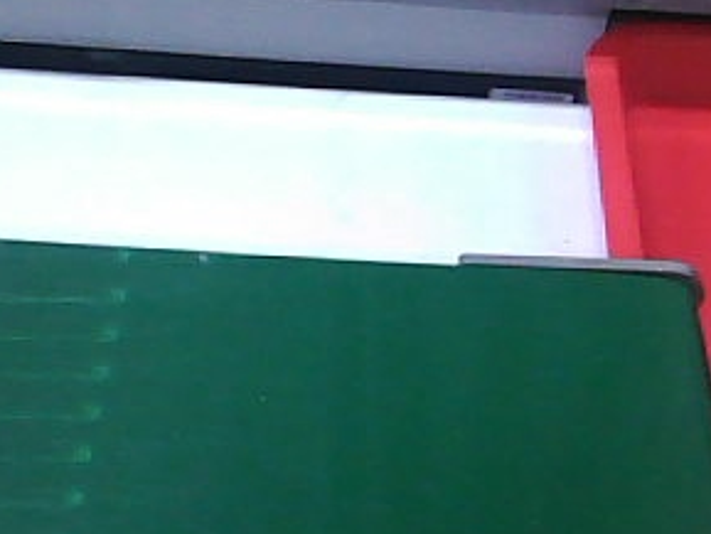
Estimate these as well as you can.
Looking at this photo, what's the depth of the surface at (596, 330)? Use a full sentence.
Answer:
The distance from the camera to the surface at (596, 330) is 37.5 cm.
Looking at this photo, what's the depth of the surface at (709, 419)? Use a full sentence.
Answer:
The distance from the camera to the surface at (709, 419) is 35.5 cm.
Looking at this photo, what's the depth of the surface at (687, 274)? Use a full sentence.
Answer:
The distance from the camera to the surface at (687, 274) is 39.2 cm.
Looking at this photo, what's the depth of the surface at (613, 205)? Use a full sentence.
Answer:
The distance from the camera to the surface at (613, 205) is 46.9 cm.
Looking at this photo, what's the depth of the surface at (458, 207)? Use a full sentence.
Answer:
The distance from the camera to the surface at (458, 207) is 51.2 cm.
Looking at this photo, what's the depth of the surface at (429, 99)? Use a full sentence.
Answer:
The distance from the camera to the surface at (429, 99) is 56.1 cm.
